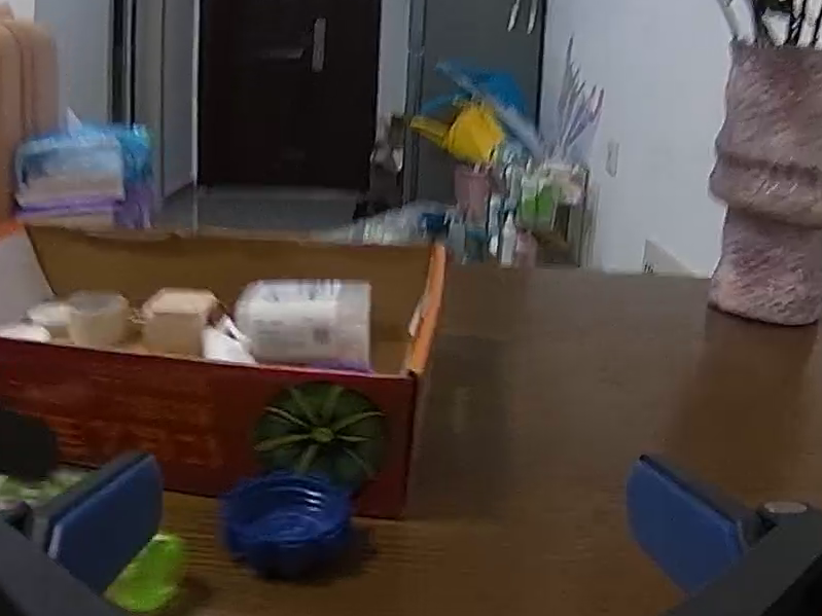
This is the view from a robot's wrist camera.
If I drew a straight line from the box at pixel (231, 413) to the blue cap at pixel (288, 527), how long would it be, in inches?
2.2 inches
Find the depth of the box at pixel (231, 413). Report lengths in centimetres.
31.9 centimetres
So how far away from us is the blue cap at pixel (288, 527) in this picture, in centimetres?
29.6 centimetres
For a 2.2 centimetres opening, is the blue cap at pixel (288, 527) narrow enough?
no
